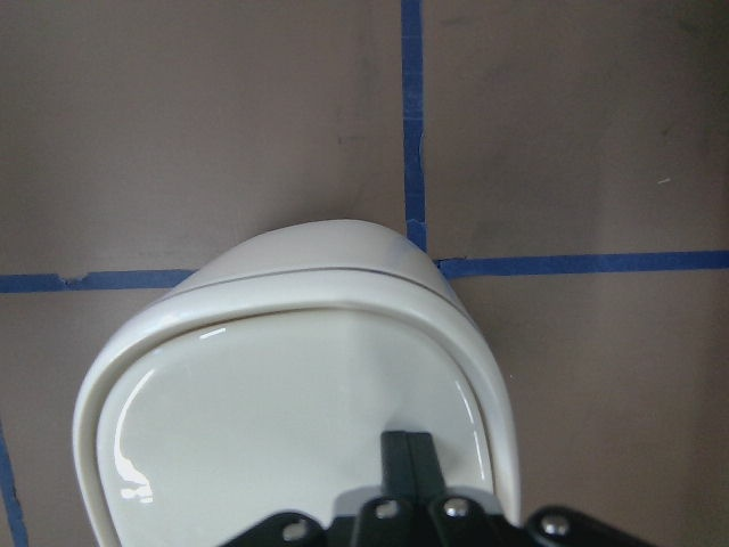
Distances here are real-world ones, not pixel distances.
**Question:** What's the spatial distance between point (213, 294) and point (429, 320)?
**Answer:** It's about 5.6 cm.

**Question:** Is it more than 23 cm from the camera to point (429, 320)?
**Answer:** no

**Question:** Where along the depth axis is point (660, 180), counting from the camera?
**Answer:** Roughly 26.2 cm.

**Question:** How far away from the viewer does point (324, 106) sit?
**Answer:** 25.3 cm.

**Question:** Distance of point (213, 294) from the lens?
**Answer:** Close to 13.4 cm.

